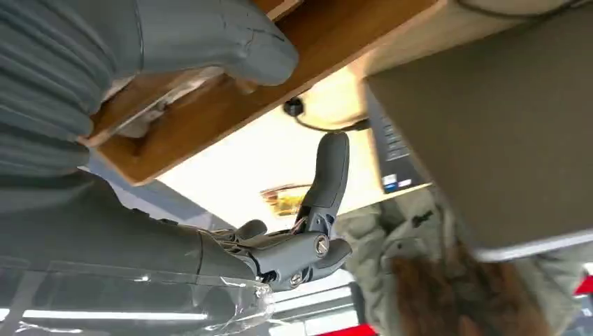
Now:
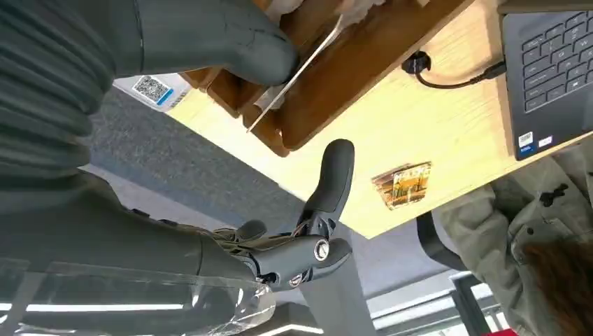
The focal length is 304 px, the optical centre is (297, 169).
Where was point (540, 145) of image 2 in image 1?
[401, 185]
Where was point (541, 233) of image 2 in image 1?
[406, 249]
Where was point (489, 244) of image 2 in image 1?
[367, 253]
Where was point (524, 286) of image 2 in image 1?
[386, 291]
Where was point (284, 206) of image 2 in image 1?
hidden
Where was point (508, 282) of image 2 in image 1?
[373, 287]
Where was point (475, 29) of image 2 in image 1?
[345, 90]
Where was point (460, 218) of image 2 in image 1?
[350, 227]
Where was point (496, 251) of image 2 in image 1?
[371, 260]
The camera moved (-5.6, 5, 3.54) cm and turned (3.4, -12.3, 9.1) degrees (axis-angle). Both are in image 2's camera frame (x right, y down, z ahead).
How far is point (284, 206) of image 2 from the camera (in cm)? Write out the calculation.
Match in image 1: hidden, so can't triangulate
Depth ≈ 185.3 cm
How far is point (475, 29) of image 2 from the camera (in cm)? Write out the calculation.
Match in image 1: (345, 90)
Lens distortion: small
With the camera's turn undone = (345, 90) rotated by (-3.4, 12.3, -9.1) degrees = (401, 93)
Parallax in x = 401 - 475 = -74 px
Pixels from centre = 401 - 297 = 104 px
Depth = (focal length × move right - pixels from centre × move ahead) / parallax = (304 × (-5.6) - 104 × 3.54) / (-74) = (-1702.4 - 368.16) / (-74) = -2070.56 / (-74) = 28.0 cm
